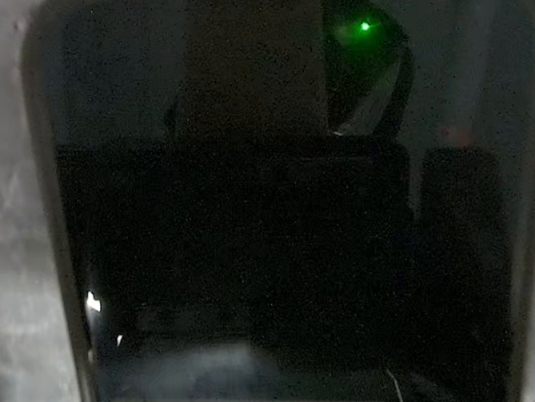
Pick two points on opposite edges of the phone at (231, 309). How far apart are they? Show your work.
Actual size ≈ 8.3 cm
Endpoints: (67, 319), (530, 291)
Size in the image = √((530 - 67)² + (319 - 291)²) = 464 px
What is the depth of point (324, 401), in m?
0.100
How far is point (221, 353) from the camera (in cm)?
9.7
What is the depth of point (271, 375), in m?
0.099
